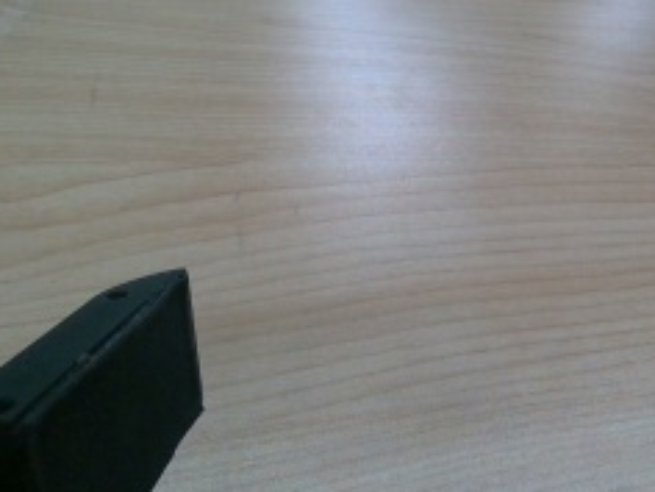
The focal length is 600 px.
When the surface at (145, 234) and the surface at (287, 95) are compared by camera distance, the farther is the surface at (287, 95).
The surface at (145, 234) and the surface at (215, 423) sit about 0.059 meters from each other.
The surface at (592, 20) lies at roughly 0.290 meters from the camera.
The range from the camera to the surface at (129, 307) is 0.084 meters.
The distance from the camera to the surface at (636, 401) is 0.136 meters.
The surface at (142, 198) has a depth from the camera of 0.177 meters.
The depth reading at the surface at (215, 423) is 0.130 meters.
